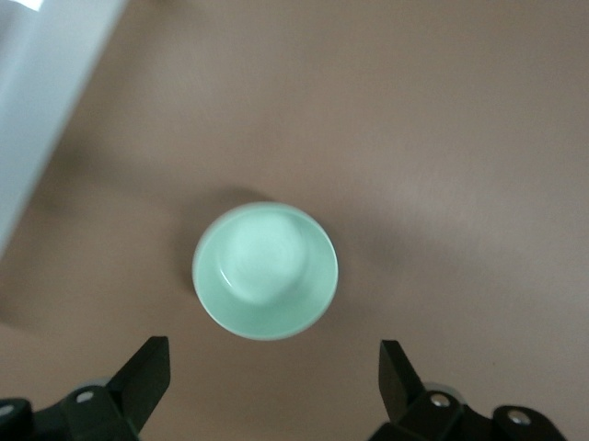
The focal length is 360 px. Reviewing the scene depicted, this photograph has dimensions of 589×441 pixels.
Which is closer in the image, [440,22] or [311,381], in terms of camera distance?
[440,22]

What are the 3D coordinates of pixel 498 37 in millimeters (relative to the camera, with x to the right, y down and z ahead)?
(180, -168, 317)

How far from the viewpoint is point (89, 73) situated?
283 millimetres

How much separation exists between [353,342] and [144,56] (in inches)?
12.87

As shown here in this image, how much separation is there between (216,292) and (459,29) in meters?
0.32

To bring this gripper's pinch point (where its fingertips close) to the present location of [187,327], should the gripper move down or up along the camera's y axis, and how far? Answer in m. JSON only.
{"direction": "down", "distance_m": 0.037}

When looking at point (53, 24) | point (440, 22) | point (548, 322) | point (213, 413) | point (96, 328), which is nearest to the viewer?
point (53, 24)

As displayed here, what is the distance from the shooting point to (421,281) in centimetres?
36.4

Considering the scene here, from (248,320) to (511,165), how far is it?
29.3 cm

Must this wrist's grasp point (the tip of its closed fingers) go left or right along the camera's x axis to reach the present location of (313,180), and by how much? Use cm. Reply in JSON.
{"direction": "right", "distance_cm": 2.5}

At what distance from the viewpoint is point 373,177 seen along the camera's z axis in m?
0.33

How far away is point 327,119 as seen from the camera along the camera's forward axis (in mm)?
315

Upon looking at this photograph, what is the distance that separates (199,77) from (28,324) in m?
0.27

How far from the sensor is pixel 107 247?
316mm

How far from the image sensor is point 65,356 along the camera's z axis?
0.33m

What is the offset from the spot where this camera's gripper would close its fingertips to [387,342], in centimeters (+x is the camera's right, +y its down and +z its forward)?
(4.7, -1.4, -2.0)

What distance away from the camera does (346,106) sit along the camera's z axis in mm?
314

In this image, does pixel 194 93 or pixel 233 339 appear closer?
pixel 194 93

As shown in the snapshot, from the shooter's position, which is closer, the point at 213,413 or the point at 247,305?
the point at 247,305

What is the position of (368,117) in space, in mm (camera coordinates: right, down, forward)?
(64, -96, 319)

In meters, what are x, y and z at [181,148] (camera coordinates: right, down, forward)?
(-0.099, -0.065, 0.305)

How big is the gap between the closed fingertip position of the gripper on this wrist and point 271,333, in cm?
16.2

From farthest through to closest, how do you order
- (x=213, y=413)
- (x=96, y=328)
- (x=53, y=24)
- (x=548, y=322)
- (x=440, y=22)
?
1. (x=548, y=322)
2. (x=213, y=413)
3. (x=96, y=328)
4. (x=440, y=22)
5. (x=53, y=24)

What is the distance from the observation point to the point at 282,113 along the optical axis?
30.8 centimetres

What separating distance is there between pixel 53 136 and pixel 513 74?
407 mm

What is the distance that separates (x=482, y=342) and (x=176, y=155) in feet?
1.22

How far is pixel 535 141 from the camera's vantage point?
34.4cm
